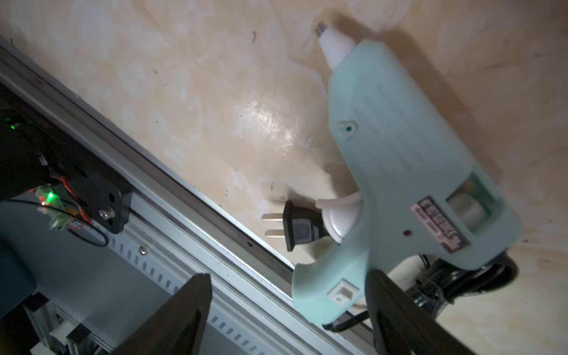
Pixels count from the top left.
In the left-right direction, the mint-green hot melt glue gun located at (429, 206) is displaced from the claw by 55 mm to the right.
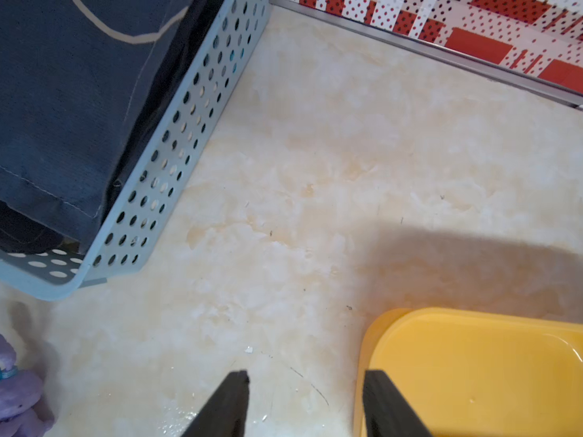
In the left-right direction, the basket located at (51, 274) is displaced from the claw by 157 mm to the left.
